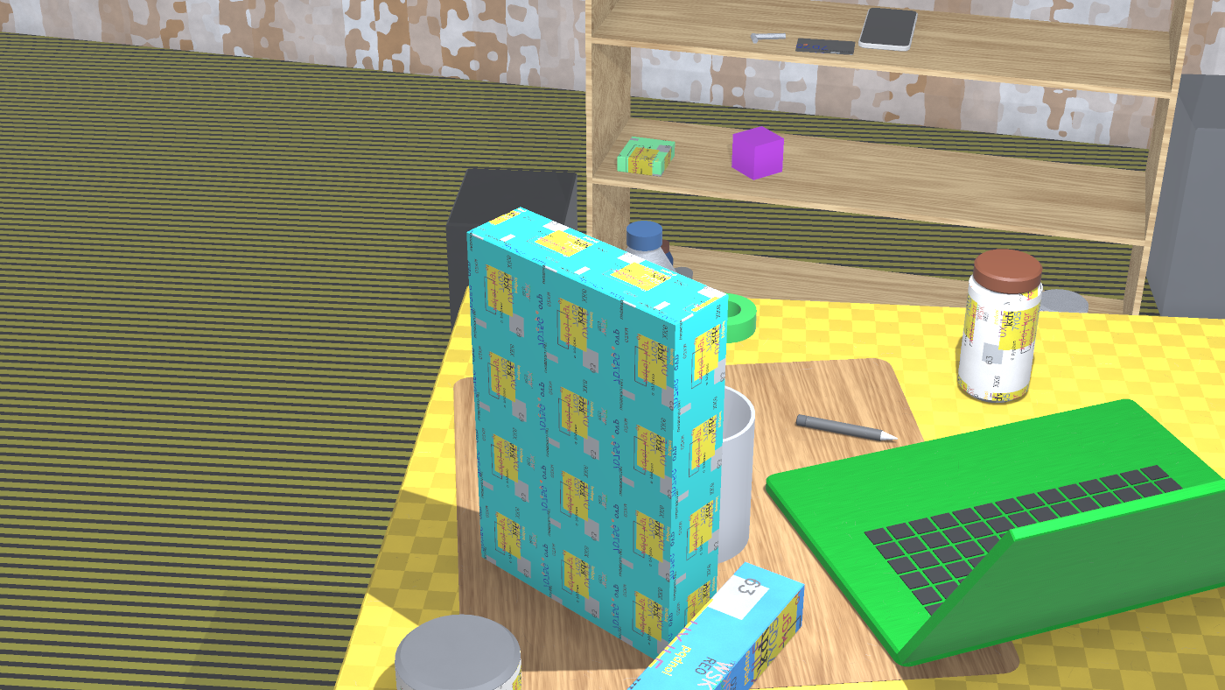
[request] Find the distance between the laptop @ (994, 485) and point (174, 178). Give it in meters. Number only.
[reply] 2.85
[request] Depth of the pen @ (843, 428) minus depth of point (575, 524)? Give it in meters. Number only.
[reply] 0.24
[request] Please tell me the depth of the laptop @ (994, 485) as seen from the camera. Give it in meters. Number only.
[reply] 1.40
[request] Guess how far point (983, 452) is from the lens. Give it in meters. Number only.
[reply] 1.44
[request] How far off is the box @ (597, 425) from whoever took this picture? Give it in meters. Number only.
[reply] 1.18
[request] depth from camera for the jar @ (1000, 326)
Give it in meters. Number only.
[reply] 1.48
[request] Work out how far point (1102, 609) is from the camera's viewpoint. Give it in meters. Number only.
[reply] 1.26
[request] What's the z-distance of point (1117, 489) from the camera? Give it in meters. Number only.
[reply] 1.39
